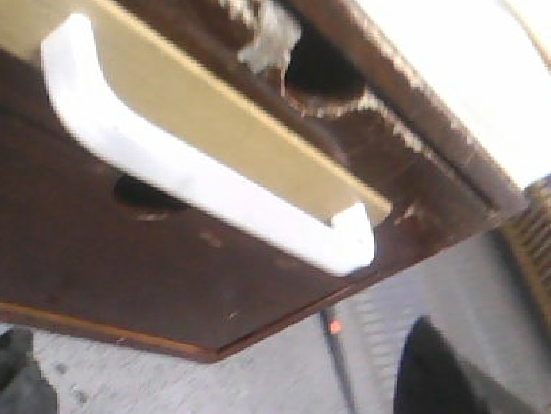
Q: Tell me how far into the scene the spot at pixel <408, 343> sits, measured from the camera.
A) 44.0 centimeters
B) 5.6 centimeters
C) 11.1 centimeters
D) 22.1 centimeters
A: C
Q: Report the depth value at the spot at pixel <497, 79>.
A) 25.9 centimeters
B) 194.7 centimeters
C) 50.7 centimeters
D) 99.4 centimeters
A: A
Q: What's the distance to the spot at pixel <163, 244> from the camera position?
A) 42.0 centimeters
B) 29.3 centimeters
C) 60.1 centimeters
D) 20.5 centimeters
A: B
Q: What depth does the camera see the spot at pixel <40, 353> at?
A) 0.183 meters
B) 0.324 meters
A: B
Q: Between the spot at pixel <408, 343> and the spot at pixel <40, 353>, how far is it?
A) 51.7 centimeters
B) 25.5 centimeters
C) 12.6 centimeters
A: B
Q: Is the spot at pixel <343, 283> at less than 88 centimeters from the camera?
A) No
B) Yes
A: B
